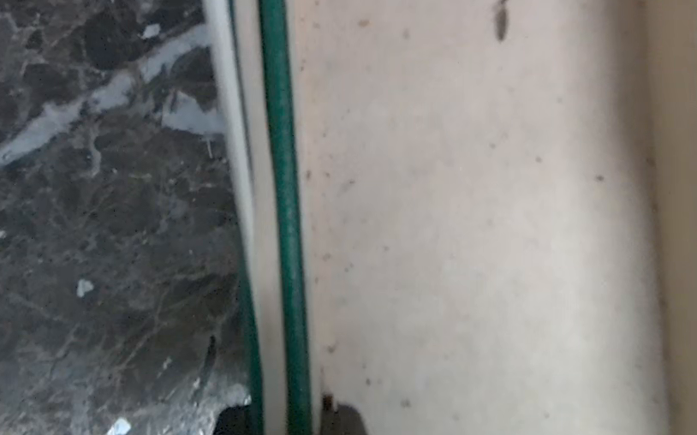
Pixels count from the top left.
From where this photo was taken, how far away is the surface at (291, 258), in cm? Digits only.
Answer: 9.5
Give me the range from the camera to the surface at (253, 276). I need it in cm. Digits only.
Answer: 9.4
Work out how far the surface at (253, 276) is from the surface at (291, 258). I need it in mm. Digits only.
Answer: 7
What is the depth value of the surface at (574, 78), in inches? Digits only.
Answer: 4.3
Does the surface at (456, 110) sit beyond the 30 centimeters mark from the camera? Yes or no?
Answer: no
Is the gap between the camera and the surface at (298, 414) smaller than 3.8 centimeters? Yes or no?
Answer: no
